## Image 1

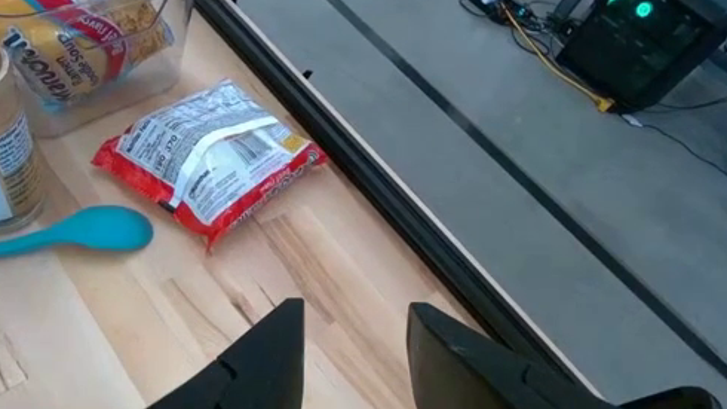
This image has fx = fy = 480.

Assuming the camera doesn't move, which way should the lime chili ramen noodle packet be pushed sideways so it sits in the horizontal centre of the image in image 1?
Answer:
right
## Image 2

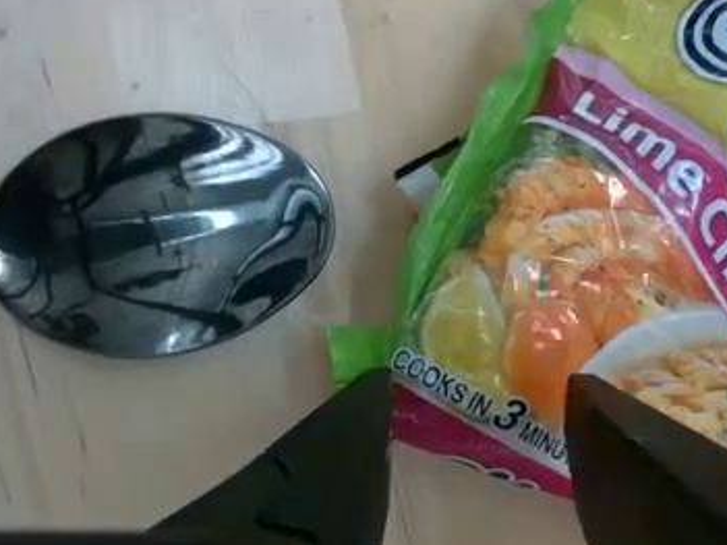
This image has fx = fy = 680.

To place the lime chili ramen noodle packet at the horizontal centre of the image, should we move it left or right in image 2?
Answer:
left
